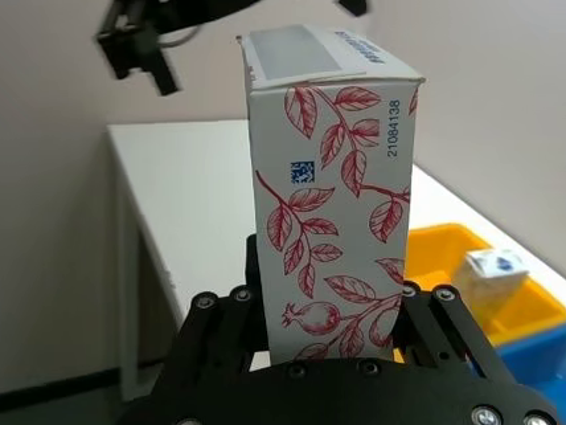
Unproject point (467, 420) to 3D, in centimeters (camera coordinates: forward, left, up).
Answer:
(10.6, -3.8, -4.2)

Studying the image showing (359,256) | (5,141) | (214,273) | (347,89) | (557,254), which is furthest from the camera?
(5,141)

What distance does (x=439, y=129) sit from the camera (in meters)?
0.869

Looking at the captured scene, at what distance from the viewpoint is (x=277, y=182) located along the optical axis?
116 mm

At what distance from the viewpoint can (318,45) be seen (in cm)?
13.0

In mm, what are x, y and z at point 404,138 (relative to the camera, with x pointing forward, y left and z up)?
(113, -27, 16)

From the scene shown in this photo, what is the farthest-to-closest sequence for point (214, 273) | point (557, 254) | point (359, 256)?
point (557, 254) → point (214, 273) → point (359, 256)

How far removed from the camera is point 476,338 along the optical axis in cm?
13.9

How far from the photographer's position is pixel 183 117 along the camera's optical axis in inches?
37.28

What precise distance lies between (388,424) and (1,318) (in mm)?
1093

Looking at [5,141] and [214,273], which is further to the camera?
[5,141]

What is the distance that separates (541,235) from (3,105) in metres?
0.835

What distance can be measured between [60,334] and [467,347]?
3.660 feet

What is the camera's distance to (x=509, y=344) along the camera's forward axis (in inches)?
19.28

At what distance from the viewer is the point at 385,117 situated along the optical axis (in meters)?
0.110

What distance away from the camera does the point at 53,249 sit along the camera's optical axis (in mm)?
991

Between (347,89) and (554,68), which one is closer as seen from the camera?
(347,89)

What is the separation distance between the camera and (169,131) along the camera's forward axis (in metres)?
0.932

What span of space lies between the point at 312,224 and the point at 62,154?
0.872 m

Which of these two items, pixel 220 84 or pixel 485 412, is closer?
pixel 485 412

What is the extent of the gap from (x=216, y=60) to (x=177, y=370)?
0.840 meters

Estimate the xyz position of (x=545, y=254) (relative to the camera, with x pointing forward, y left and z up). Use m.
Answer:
(0.724, -0.374, -0.060)

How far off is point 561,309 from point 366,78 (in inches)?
20.49
